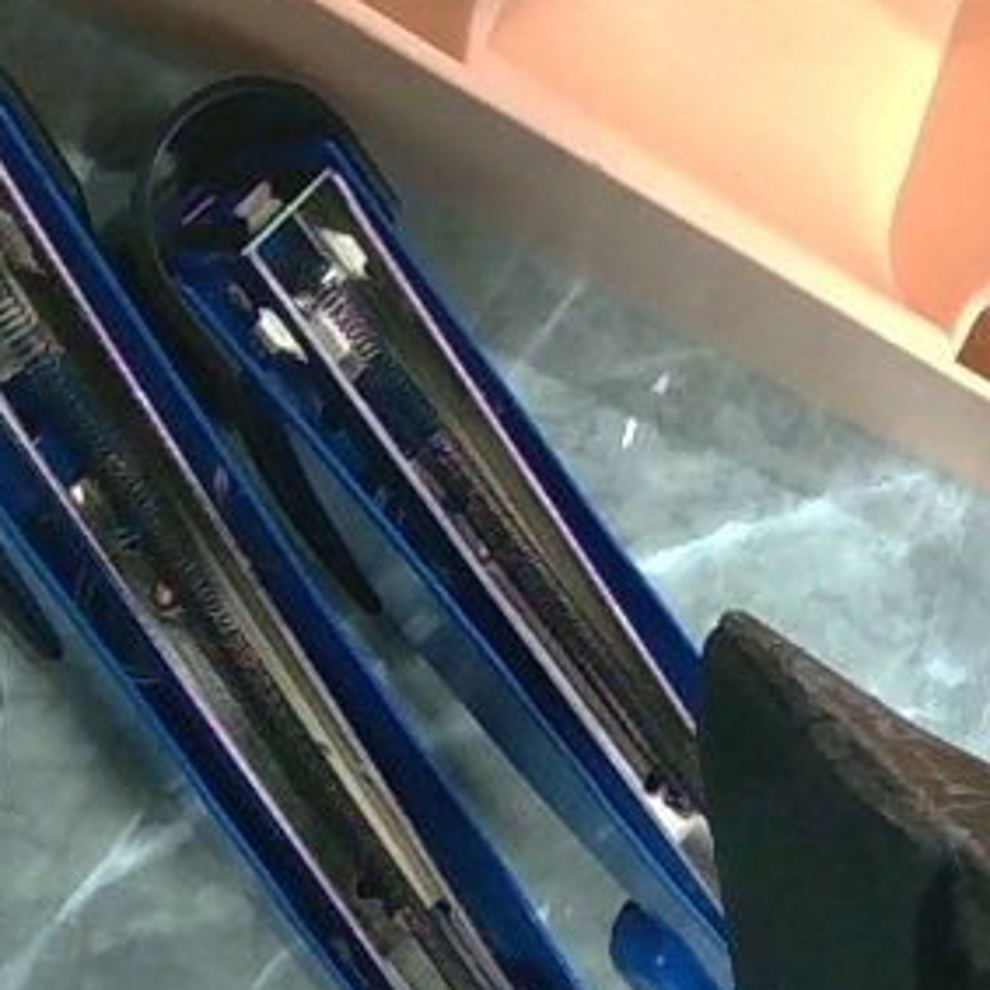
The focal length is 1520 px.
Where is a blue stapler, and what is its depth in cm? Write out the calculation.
Position in the image: (432, 501)
Opposite edges: (417, 647), (601, 525)
Span in the image = √((601 − 417)² + (647 − 525)²) = 221 px
Real span ≈ 2.6 cm
Distance = focal length × real span / span in the image = 1520 × 2.6 / 221 = 17.9 cm
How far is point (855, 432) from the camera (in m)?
0.24
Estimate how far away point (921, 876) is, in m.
0.09
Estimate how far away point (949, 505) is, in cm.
25.5
